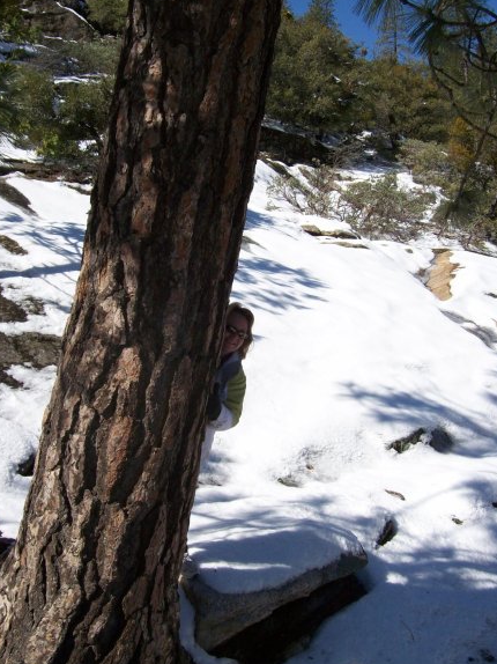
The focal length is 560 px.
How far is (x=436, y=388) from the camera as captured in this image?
17.0 feet

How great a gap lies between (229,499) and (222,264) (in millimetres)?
2242

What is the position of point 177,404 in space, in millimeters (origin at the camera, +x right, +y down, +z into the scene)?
(-182, 184, 1442)

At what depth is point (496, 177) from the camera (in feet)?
39.6

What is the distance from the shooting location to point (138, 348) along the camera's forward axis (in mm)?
1379

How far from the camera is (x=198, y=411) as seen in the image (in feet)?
4.95

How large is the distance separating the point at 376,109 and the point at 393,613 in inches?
784

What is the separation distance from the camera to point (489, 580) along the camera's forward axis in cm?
286

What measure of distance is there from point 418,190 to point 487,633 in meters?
11.0

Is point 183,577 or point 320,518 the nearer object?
point 183,577

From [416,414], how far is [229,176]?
3750 millimetres

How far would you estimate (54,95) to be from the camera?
9.47 meters

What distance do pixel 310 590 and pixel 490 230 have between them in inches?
466

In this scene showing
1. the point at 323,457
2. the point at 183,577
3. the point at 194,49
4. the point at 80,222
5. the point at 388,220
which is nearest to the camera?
the point at 194,49

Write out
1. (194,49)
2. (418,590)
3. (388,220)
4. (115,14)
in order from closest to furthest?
(194,49) < (418,590) < (388,220) < (115,14)

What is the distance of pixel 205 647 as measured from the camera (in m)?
2.02

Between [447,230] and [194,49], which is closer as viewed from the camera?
[194,49]

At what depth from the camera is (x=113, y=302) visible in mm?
1372

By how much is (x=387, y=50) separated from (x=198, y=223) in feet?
9.01

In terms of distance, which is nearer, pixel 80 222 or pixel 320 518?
pixel 320 518

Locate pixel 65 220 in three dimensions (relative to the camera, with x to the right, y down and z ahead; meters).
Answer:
(-2.18, -1.33, 6.65)

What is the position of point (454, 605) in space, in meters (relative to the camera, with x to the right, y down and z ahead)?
(0.94, 1.24, 2.60)

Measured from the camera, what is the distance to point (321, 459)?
4.05 meters
